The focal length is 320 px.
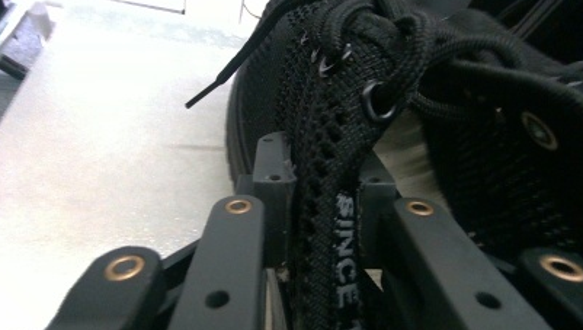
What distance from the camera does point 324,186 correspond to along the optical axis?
8.1cm

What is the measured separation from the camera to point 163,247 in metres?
0.322

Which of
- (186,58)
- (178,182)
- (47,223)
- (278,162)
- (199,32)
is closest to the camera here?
(278,162)

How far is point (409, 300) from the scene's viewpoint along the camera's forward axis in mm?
63

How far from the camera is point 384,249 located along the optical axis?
7.5cm

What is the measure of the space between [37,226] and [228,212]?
0.331 metres

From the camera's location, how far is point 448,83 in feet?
0.334

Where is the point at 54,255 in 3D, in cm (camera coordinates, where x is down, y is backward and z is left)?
(8.4, -29.1, 22.2)

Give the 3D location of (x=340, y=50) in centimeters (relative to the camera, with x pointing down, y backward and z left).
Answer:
(-3.3, -8.9, -1.4)

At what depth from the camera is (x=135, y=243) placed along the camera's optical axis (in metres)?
0.317

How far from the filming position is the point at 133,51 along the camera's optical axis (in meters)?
0.476

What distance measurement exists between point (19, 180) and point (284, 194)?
1.207 ft

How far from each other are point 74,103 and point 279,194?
42.1cm

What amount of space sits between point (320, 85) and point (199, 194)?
0.305 metres

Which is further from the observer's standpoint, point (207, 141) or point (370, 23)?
point (207, 141)

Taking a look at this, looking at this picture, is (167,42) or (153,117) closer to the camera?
(153,117)

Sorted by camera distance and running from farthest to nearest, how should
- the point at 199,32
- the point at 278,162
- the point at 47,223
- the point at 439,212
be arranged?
the point at 199,32 → the point at 47,223 → the point at 278,162 → the point at 439,212

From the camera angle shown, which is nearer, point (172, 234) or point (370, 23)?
point (370, 23)

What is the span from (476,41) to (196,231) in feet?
1.034

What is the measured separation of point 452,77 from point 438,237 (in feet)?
0.198

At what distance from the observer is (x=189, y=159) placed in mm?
394

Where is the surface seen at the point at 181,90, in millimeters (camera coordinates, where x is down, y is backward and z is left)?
(-108, -457, 161)

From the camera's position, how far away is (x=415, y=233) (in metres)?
0.063
